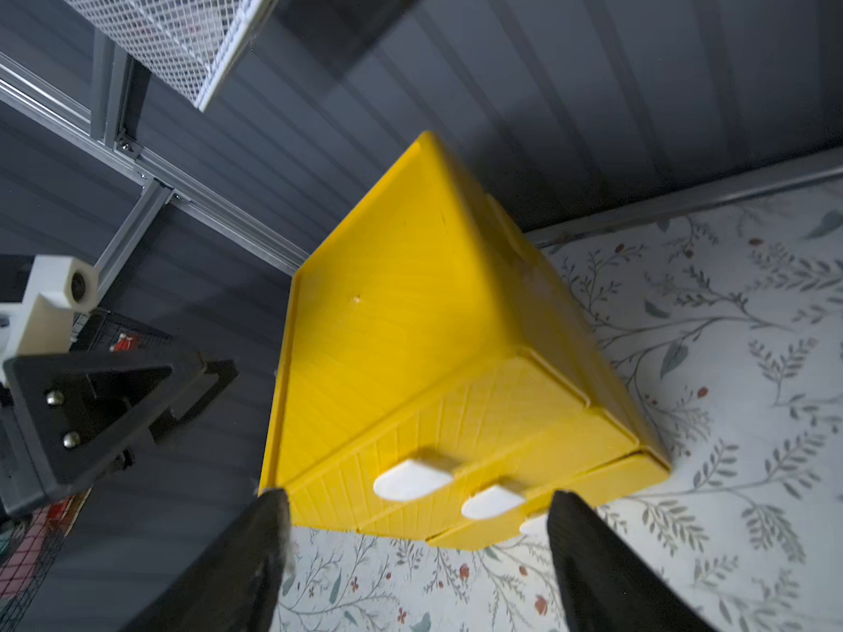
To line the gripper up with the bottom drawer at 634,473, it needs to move 5.7 in to the right.
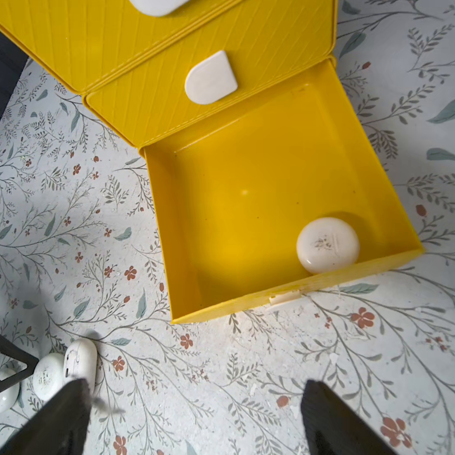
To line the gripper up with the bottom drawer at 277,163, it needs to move 3.2 in to the right.
